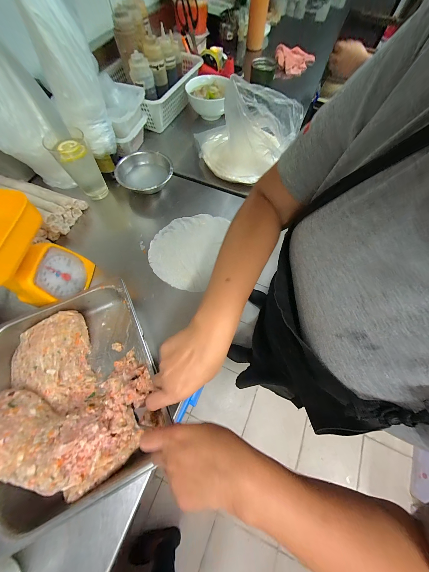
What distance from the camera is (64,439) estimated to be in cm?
26.8

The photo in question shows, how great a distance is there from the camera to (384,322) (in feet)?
0.517

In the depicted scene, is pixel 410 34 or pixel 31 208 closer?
pixel 410 34

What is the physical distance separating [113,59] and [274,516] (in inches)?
42.66

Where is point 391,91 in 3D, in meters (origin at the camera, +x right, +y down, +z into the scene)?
(0.143, -0.157, 0.155)

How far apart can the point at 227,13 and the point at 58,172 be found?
1.060 m

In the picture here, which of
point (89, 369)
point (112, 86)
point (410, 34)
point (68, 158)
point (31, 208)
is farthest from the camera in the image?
point (112, 86)

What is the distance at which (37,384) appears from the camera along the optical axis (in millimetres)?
319

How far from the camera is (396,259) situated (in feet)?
0.508

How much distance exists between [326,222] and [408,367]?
0.146m

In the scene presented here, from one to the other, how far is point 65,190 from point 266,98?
0.592 metres

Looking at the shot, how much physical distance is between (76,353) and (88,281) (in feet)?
0.536

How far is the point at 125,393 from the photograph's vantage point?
325 mm

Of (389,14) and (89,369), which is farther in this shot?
(389,14)

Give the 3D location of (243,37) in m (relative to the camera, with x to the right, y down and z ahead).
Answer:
(0.142, -1.215, 0.936)

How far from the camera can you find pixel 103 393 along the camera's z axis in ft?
1.191

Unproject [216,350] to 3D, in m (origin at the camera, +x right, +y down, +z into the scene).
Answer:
(0.002, 0.079, 0.235)

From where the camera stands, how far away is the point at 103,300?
409 mm

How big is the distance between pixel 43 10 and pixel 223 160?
396 millimetres

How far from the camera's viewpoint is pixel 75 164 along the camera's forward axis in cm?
44.8

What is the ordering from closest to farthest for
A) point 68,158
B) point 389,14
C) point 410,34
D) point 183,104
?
point 410,34
point 68,158
point 183,104
point 389,14

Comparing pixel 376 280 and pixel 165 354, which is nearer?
pixel 376 280

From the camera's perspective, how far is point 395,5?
1.305 meters
